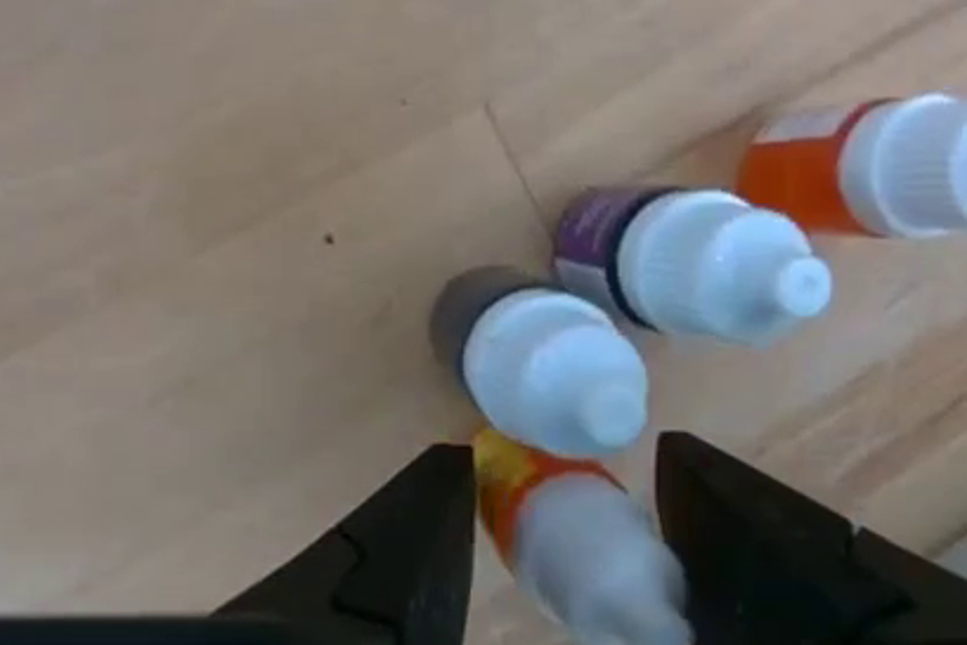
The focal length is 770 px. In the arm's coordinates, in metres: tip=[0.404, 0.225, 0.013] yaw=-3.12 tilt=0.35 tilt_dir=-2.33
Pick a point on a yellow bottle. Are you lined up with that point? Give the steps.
Yellow bottle: pixel (575, 544)
Spot straight below the gripper: (568, 459)
Error right in the picture: about -0.007 m
Error up in the picture: about -0.004 m
Picture right, in the arm's axes = (cos(yaw), sin(yaw)) = (cos(-3.12), sin(-3.12)) = (-1.000, -0.022)
Picture up, in the arm's axes = (-sin(yaw), cos(yaw)) = (0.022, -1.000)
Move = error right * picture right + error up * picture up = -0.007 * (-1.000, -0.022) + (-0.004) * (0.022, -1.000) = (0.007, 0.004) m
Goal = tip + move = (0.404, 0.225) + (0.007, 0.004) = (0.411, 0.229) m
Distance to move = sqrt(0.007^2 + 0.004^2) = 0.008 m
Lined up (within 0.02 m)? 0.008 < 0.02, so yes
